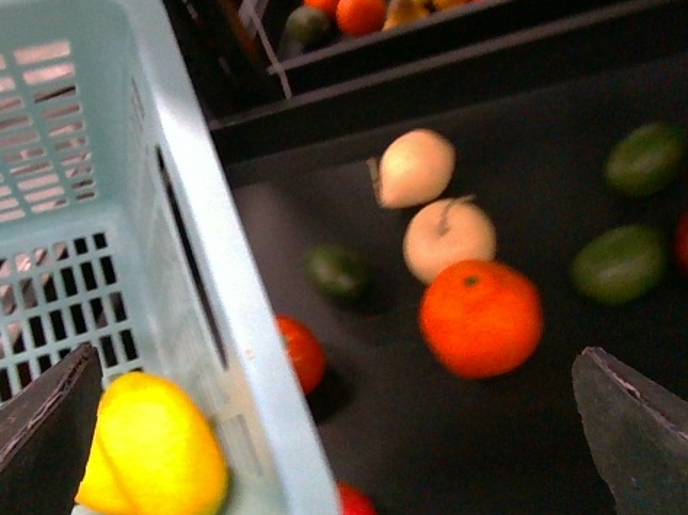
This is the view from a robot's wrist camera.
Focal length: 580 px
Input: Along the gripper's own up/down axis, how far is the lemon from the gripper's pointing line? In mm, please. A rough figure will do. Tell me briefly.
Output: A correction of 161 millimeters down.
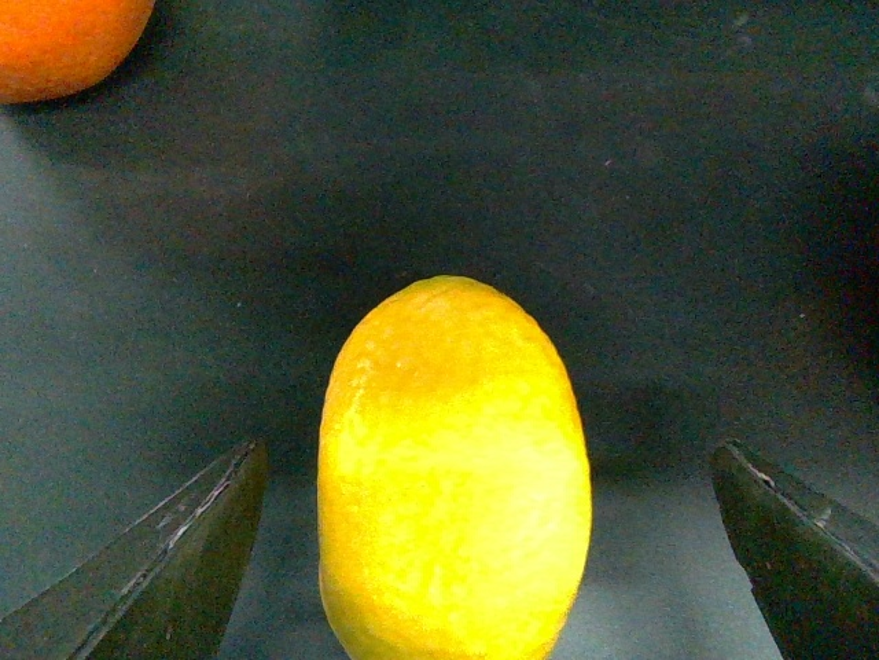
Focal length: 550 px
Input: Along the gripper's own up/down axis, how far is the orange from the gripper's pointing line? In mm, please. A rough figure will do. Tell me briefly.
Output: A correction of 65 millimeters up.
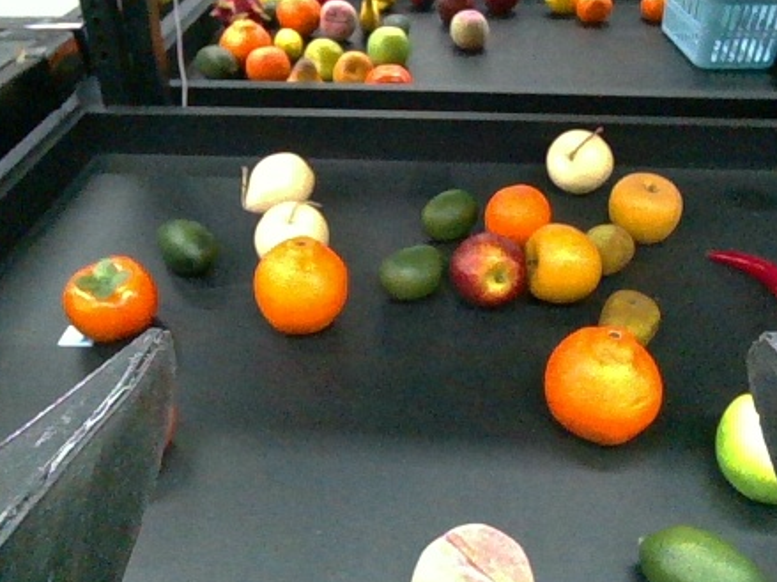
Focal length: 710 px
Input: Along the gripper's own up/down axis, how far is the peach from the gripper's pointing line? In mm, please. A rough figure will do. Tell me briefly.
Output: A correction of 369 millimeters down.
